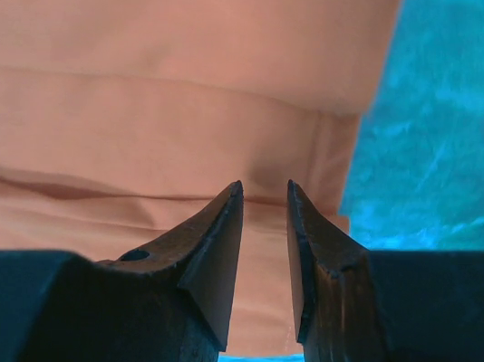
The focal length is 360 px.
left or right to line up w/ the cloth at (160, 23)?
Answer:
Left
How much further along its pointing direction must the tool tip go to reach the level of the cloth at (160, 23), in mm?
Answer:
Approx. 36 millimetres
